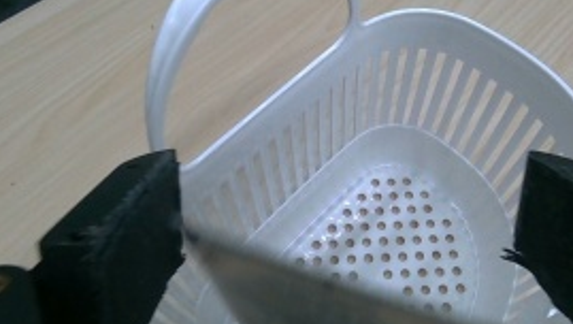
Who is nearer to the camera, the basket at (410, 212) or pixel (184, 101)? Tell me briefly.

The basket at (410, 212), by the look of it.

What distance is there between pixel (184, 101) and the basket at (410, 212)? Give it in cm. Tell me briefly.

Roughly 15.4 cm in a straight line.

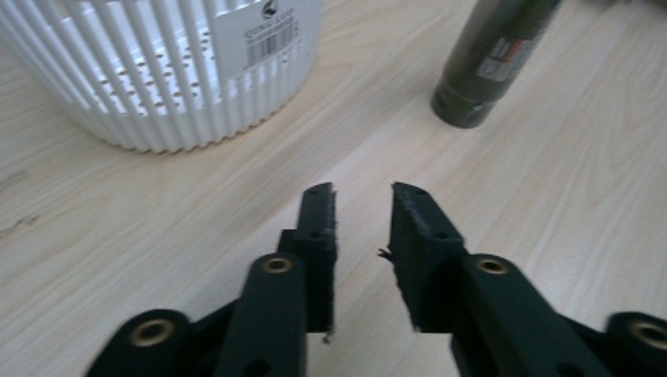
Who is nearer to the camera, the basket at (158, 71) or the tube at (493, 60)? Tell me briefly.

The basket, by the look of it.

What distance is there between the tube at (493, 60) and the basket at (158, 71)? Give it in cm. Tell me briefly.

Roughly 15.4 cm in a straight line.

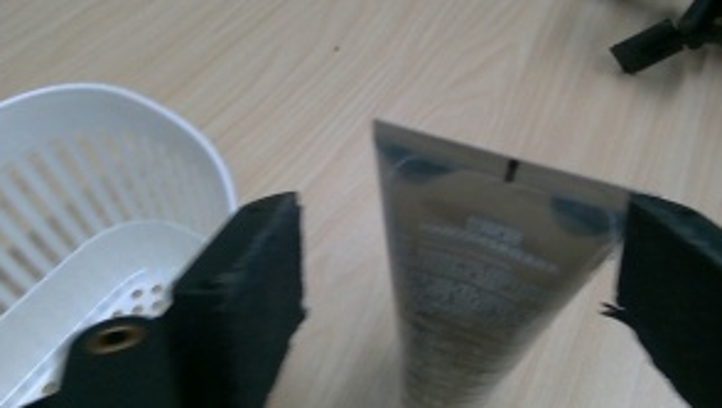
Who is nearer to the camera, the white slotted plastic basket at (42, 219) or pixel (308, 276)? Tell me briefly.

The white slotted plastic basket at (42, 219), by the look of it.

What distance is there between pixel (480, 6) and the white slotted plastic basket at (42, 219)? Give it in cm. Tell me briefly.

Roughly 32.0 cm in a straight line.

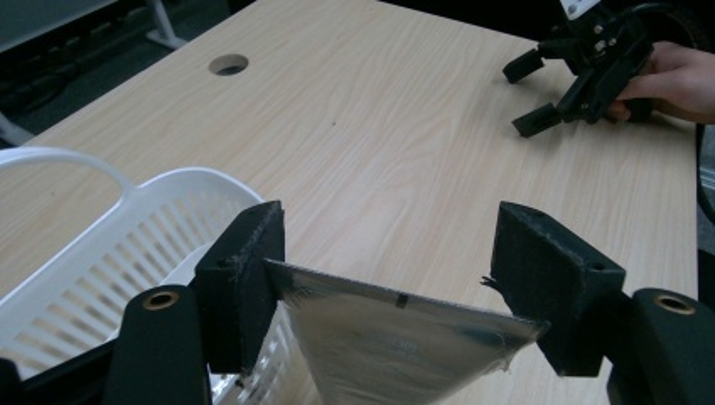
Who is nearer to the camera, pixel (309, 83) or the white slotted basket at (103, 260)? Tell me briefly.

The white slotted basket at (103, 260), by the look of it.

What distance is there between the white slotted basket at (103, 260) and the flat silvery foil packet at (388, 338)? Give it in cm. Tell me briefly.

Roughly 19.1 cm in a straight line.

